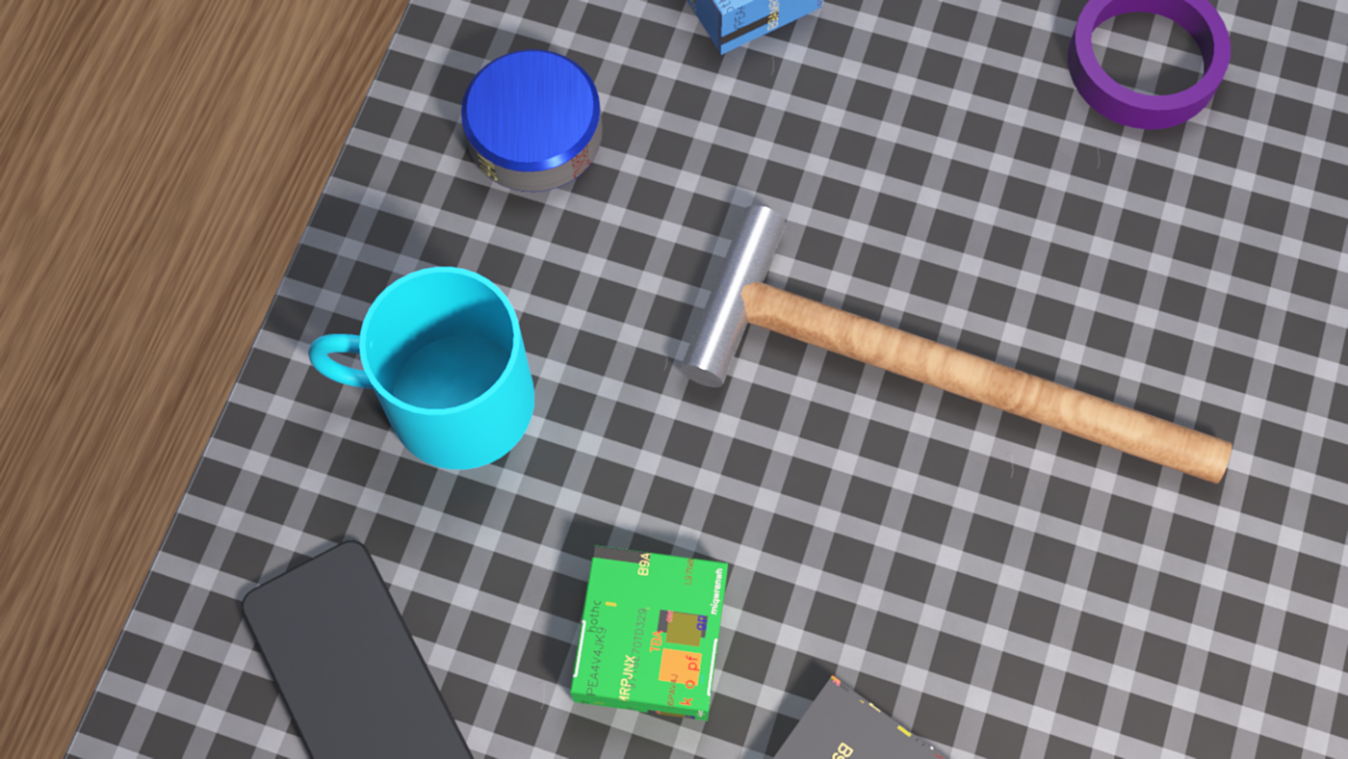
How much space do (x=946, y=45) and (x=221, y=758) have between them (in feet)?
2.020

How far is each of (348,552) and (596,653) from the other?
158 millimetres

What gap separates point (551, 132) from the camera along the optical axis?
3.415ft

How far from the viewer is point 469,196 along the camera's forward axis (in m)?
1.065

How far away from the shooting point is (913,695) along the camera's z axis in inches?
37.46

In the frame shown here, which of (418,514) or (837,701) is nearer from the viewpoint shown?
(837,701)

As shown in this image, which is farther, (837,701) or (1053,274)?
(1053,274)

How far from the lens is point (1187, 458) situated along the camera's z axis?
38.40 inches

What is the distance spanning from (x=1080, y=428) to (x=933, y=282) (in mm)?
127

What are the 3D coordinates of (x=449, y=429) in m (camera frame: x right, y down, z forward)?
(-0.122, 0.027, 0.935)

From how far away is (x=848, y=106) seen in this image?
1.085 meters

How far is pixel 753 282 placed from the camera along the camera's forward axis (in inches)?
40.03

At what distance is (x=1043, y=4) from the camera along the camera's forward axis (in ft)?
3.643

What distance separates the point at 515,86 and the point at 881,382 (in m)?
0.286

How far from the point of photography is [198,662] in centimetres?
96.3

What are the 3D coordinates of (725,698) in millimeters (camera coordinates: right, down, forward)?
(28, 176, 952)

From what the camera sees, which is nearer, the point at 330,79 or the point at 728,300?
the point at 728,300
